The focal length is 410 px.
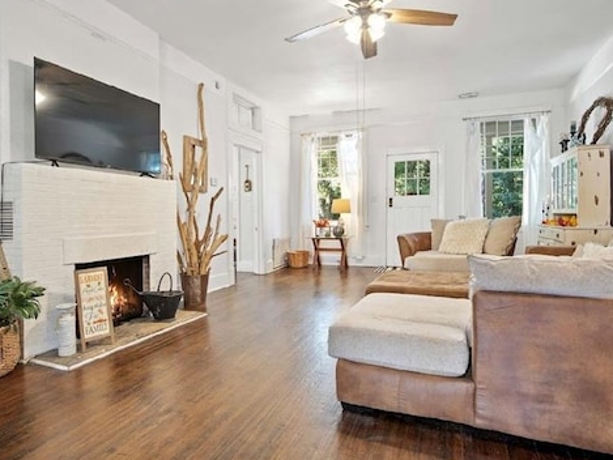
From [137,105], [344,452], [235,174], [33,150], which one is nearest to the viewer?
[344,452]

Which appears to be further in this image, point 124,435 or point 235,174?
point 235,174

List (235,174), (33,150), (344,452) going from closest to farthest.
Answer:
(344,452) < (33,150) < (235,174)

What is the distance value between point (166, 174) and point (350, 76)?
2771 millimetres

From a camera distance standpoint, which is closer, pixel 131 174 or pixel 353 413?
pixel 353 413

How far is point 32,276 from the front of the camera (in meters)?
2.76

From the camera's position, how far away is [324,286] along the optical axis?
5.45m

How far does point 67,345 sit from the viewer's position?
2790 mm

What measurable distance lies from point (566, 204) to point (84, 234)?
5092 millimetres

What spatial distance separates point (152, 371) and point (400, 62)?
4320 mm

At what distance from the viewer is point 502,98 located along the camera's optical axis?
6.56m

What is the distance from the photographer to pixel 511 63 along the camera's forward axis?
16.8 ft

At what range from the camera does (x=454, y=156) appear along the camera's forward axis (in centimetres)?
686

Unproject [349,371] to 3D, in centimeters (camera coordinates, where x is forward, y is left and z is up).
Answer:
(204, -21, -70)

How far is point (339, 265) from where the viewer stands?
739 centimetres

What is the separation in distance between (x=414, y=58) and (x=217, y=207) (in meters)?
3.02

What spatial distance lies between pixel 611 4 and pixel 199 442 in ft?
15.4

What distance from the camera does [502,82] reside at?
590 centimetres

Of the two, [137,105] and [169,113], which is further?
[169,113]

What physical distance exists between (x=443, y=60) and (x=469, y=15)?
1169 millimetres

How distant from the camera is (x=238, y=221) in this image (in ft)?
22.9

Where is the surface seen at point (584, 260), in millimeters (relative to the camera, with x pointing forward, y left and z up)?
(1695, -1125, -124)

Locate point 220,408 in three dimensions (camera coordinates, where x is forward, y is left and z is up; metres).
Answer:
(2.11, 0.44, -0.91)
